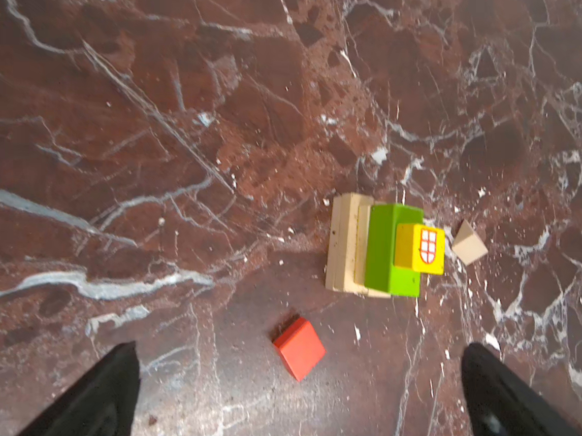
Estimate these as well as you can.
[request] To get the lime-green bar centred in the shot as soon as possible, should the camera turn right or left?
[reply] right
[request] In a left-right flipped copy of this image, is the gripper to the left or right of the lime-green bar?
[reply] right
